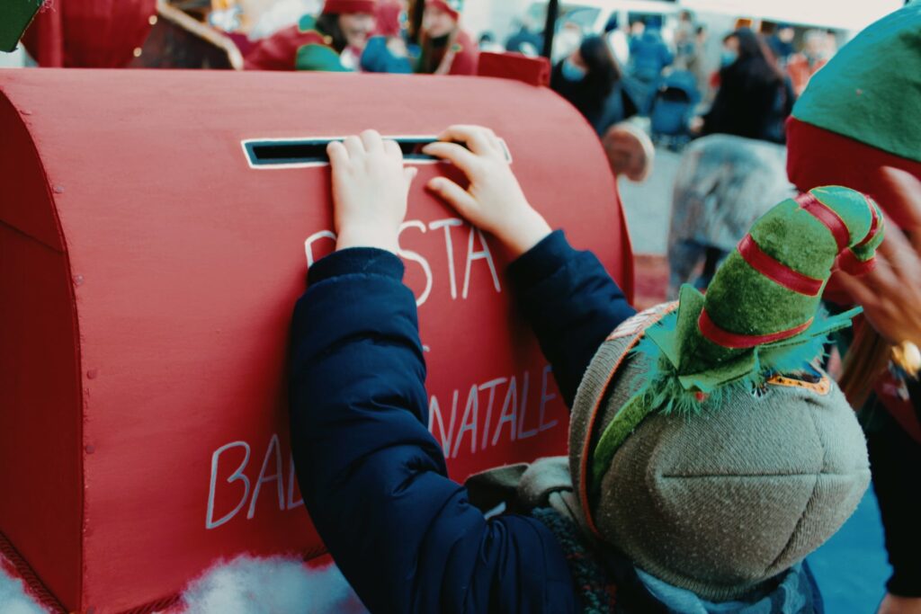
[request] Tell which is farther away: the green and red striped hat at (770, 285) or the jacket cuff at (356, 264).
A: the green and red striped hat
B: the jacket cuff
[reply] B
